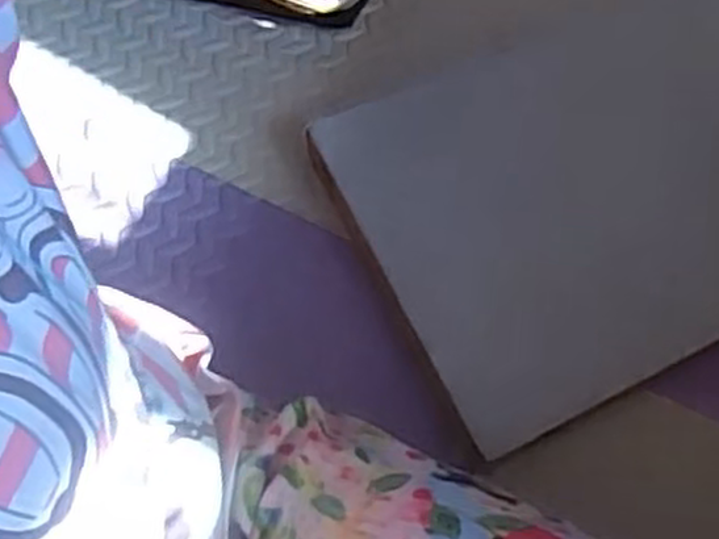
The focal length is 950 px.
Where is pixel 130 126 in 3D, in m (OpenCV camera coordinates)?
(-0.188, -0.118, 0.791)

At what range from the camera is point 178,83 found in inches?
31.77

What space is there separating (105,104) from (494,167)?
0.325 meters

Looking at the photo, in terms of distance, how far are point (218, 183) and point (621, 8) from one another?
0.384 metres

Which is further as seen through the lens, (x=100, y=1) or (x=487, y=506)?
(x=100, y=1)

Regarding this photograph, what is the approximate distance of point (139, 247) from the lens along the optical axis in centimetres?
75.0

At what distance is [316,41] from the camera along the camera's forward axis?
837 millimetres

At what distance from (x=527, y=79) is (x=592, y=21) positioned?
90 millimetres

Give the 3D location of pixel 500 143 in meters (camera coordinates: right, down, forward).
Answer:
(0.114, -0.102, 0.761)

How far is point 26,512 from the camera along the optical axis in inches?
11.63

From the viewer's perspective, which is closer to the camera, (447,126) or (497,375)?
(497,375)

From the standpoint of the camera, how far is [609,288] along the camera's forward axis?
2.330 ft

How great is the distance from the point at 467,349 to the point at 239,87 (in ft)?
1.007

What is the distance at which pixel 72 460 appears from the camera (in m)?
0.308

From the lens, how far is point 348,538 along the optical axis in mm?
502

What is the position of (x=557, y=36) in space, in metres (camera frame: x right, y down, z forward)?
(0.173, -0.204, 0.807)

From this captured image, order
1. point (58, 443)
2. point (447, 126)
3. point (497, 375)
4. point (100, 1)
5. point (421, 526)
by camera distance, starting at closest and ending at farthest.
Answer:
point (58, 443) < point (421, 526) < point (497, 375) < point (447, 126) < point (100, 1)

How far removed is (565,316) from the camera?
2.295ft

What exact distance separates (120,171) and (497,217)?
304 mm

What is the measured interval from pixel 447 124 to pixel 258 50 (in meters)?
0.192

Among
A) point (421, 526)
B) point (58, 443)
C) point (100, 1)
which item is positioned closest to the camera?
point (58, 443)

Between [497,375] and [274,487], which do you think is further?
[497,375]

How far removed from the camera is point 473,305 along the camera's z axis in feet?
2.309
